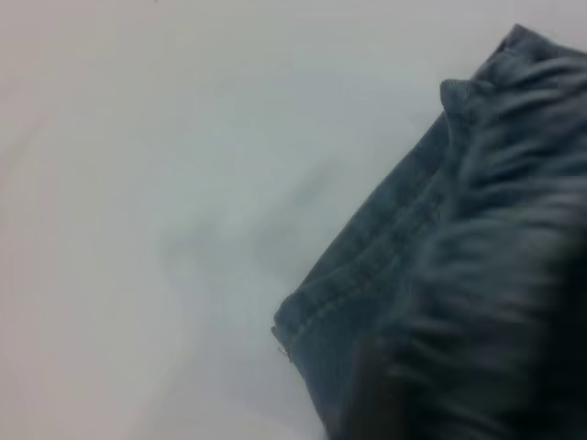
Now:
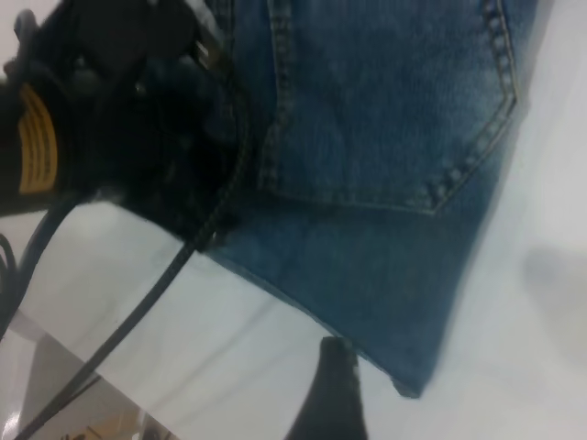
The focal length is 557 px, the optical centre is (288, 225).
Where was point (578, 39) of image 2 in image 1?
out of view
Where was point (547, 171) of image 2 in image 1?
out of view
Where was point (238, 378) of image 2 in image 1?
out of view
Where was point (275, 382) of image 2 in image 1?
out of view
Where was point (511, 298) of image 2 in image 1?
out of view
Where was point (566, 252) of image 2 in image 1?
out of view
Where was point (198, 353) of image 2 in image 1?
out of view
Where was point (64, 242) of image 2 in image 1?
out of view
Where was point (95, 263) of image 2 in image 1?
out of view
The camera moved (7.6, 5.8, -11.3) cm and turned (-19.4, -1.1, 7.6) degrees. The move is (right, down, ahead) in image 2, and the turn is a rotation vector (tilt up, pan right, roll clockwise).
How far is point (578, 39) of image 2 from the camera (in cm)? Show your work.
Same point in image 1: out of view, so can't triangulate
Estimated depth: about 27.2 cm
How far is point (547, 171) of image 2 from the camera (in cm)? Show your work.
Same point in image 1: out of view, so can't triangulate
Estimated depth: about 28.3 cm
